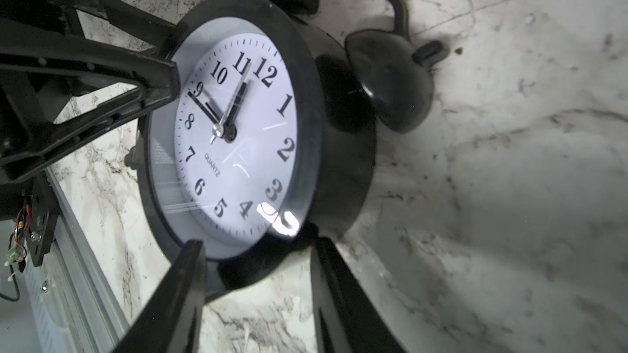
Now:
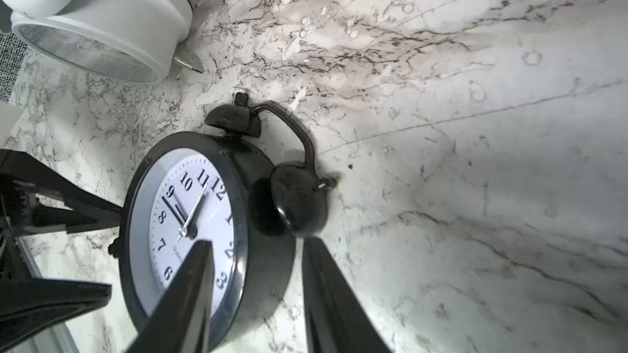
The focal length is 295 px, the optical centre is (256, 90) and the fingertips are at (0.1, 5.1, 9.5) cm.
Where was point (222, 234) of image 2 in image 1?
[272, 131]
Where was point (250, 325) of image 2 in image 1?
[302, 256]
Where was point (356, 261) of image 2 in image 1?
[464, 186]
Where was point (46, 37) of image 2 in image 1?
out of view
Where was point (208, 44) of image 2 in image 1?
out of view
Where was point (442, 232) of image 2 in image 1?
out of view
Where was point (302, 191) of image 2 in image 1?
[395, 65]
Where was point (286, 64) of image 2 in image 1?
out of view
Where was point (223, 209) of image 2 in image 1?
[274, 97]
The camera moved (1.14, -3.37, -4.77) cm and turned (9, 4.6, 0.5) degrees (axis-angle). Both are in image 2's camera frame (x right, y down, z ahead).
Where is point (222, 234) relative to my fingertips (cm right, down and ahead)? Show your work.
Same point in image 1: (272, 131)
Lens distortion: small, but non-square pixels can throw off triangulation
Estimated depth ≈ 15.4 cm
Right of the camera ≈ -1.8 cm
Down from the camera ≈ 7.0 cm
Offset = (right, down, depth) - fingertips = (-1.8, 7.0, 15.4) - (0.1, 5.1, 9.5) = (-1.9, 1.9, 5.9) cm
Is that point where the fingertips would close? no
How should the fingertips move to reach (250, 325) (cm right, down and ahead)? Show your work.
Same point in image 1: (302, 256)
Lens distortion: small
With the camera's turn undone = (302, 256) rotated by (-9, -4.6, -0.5) degrees = (283, 321)
Parallax in x = 283 - 250 = 33 px
Pixels from centre = 283 - 256 = 27 px
Depth = (focal length · move right - pixels from centre · move ahead) / parallax = (295 · 1.14 - 27 · (-4.77)) / 33 = (336.3 - (-128.79)) / 33 = 465.09 / 33 = 14.1 cm
Right of the camera ≈ -0.3 cm
Down from the camera ≈ 10.5 cm
Offset = (right, down, depth) - fingertips = (-0.3, 10.5, 14.1) - (0.1, 5.1, 9.5) = (-0.4, 5.4, 4.6) cm
Is that point where the fingertips would close? no
